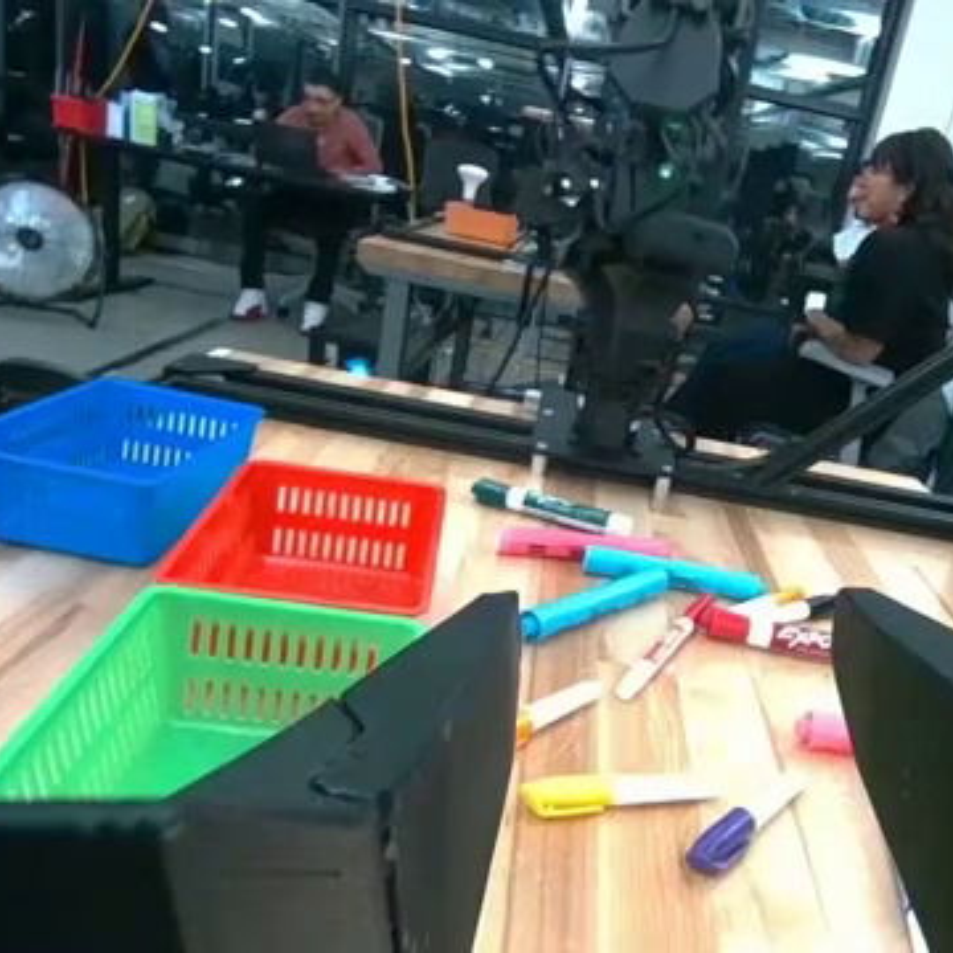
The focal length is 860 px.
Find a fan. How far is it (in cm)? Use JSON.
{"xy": [22, 236], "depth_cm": 335.9}
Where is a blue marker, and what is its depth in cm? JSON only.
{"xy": [557, 618], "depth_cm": 47.5}
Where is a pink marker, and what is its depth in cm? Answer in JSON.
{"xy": [557, 544], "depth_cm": 57.6}
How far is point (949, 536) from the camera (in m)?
0.765
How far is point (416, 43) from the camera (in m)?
3.697
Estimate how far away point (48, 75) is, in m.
3.707
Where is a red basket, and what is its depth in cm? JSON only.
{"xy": [311, 533], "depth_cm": 50.1}
